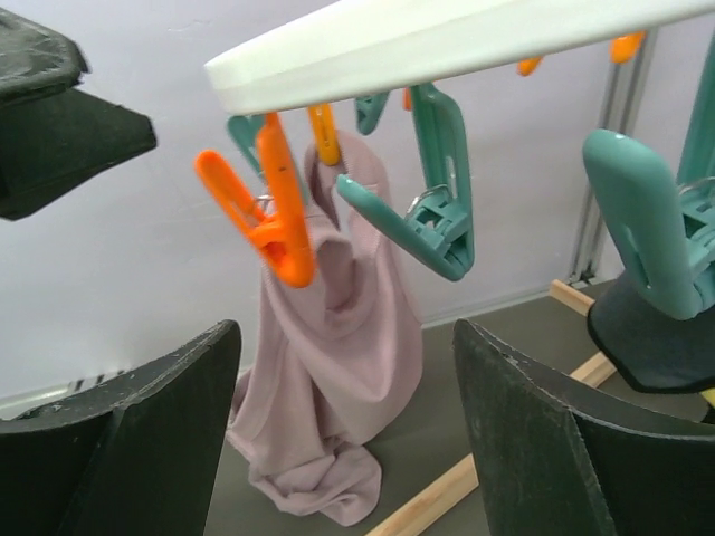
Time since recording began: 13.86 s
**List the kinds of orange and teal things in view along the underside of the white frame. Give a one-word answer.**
Clips

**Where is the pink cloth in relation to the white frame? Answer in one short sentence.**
The pink cloth is hanging under the white frame.

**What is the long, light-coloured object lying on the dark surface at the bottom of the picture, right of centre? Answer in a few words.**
A wooden stick

**Is pixel 102,17 more than 70 cm from where the picture was taken? Return a boolean.**
False

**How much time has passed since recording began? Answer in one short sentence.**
13.86 s have passed since recording began.

**The orange clip at 292,235 and pixel 1,246: which of them is farther from the lens? Use a full sentence.**
Of the orange clip at 292,235 and pixel 1,246, the one sitting further away is pixel 1,246.

**Is pixel 77,462 further back in the scene than pixel 101,239? Return a boolean.**
False

**Is pixel 515,503 nearer to the point the photo was taken from than pixel 683,515? Return a boolean.**
False

